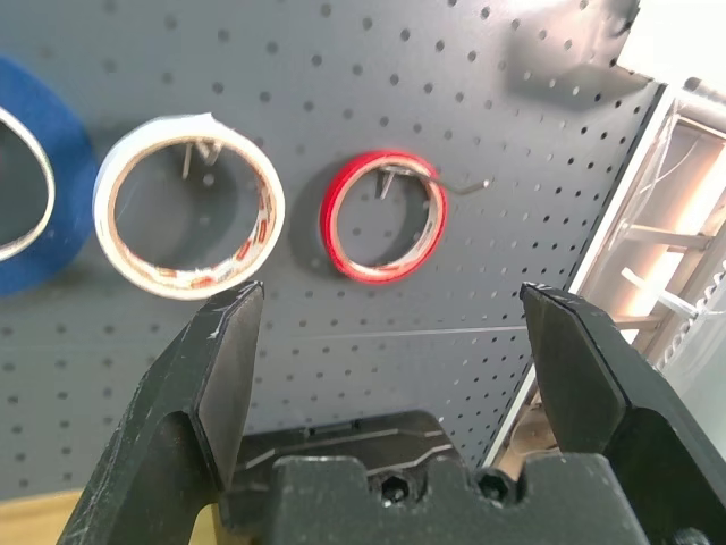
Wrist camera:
Side to side, the width of the off-white tape roll at [160, 133] is about 9.3cm.
The 3D distance between the blue tape roll at [59, 131] and the off-white tape roll at [160, 133] comes to 5.1cm.
Of the blue tape roll at [59, 131] and the red tape roll at [387, 273], the lower depth value goes to the blue tape roll.
